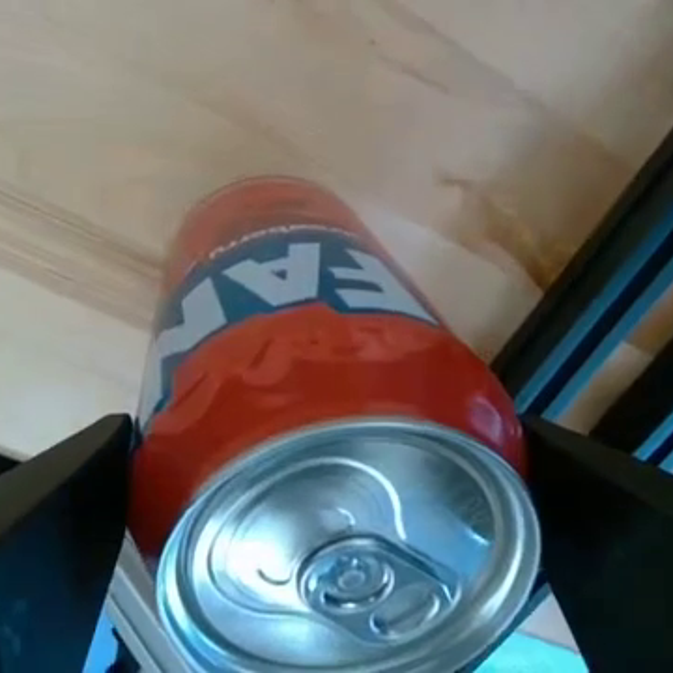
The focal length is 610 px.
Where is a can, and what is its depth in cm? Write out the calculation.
Position in the image: (335, 526)
Edge pixels: (141, 423), (519, 426)
Size in the image = √((519 - 141)² + (426 - 423)²) = 378 px
Physical size ≈ 5.9 cm
Depth = focal length · physical size / size in the image = 610 · 5.9 / 378 = 9.5 cm
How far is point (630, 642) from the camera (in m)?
0.079
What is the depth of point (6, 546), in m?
0.061
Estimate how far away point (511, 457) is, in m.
0.089
